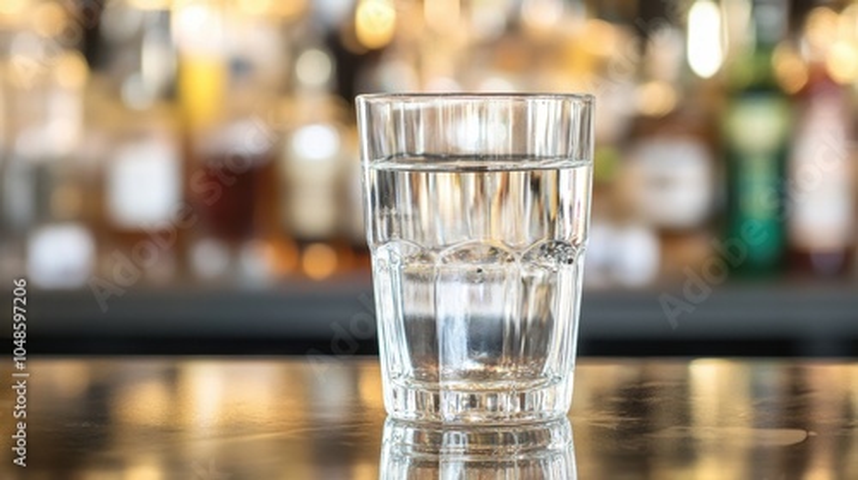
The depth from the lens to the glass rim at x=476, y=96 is 917 millimetres.
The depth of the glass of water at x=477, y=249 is 915 millimetres.
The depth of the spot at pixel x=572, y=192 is 929 millimetres.
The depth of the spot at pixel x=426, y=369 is 925 millimetres.
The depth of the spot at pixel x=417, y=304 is 932 millimetres.
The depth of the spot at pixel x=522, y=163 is 919 millimetres.
